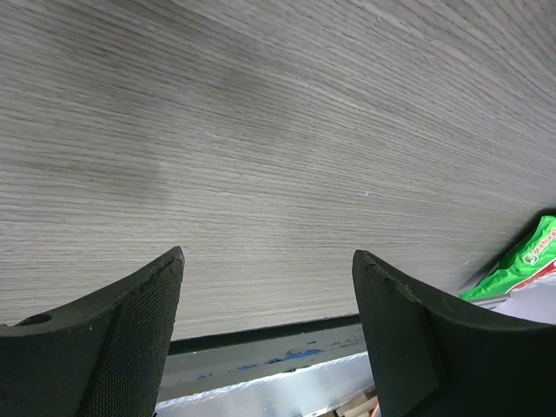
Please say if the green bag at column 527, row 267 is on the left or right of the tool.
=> Horizontally, the green bag at column 527, row 267 is offset from the gripper to the right.
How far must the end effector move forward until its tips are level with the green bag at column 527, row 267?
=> The approach-axis offset between the TCP and the green bag at column 527, row 267 is 5.4in.
